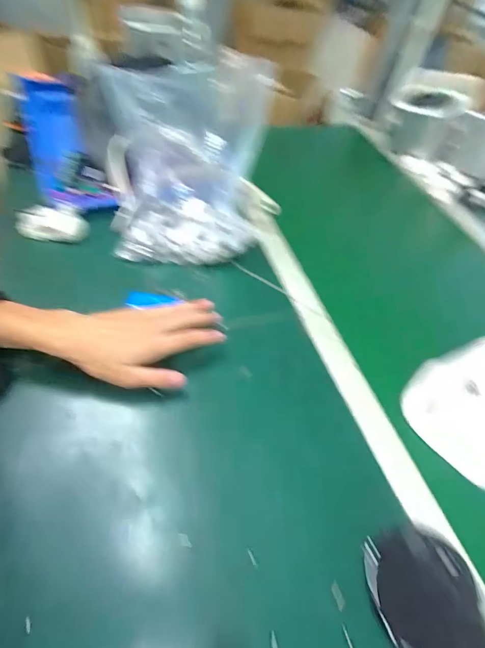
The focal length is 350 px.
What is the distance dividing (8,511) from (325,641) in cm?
30.3

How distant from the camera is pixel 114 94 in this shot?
468 millimetres

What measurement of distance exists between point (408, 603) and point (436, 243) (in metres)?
0.730

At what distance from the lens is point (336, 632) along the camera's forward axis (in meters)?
0.304

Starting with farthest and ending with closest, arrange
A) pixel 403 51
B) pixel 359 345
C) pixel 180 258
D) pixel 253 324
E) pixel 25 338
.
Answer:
pixel 359 345, pixel 403 51, pixel 180 258, pixel 253 324, pixel 25 338

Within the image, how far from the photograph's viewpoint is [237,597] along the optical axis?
0.317 m

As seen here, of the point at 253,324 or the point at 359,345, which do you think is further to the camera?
the point at 359,345

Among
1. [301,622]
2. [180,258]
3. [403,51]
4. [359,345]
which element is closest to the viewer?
[301,622]

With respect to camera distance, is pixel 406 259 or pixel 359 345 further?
pixel 359 345

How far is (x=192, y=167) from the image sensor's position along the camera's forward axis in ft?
1.808

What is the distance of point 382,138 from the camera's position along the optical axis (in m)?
0.926

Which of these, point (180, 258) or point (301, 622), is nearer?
point (301, 622)

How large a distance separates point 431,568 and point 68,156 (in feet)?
2.506

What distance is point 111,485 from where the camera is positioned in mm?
350

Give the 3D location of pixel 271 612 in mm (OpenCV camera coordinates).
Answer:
(26, 255, 312)

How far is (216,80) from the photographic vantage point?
44.5 cm

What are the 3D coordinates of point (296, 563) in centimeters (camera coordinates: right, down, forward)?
(5.1, 22.6, 33.3)

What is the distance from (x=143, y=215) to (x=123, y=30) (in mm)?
892

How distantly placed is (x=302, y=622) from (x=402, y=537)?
0.123 m

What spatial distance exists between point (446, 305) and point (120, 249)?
79.7cm

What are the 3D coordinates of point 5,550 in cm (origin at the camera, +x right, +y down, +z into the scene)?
(-20.8, 19.8, 30.8)

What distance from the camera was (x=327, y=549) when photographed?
0.341 m

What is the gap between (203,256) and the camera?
0.534 m
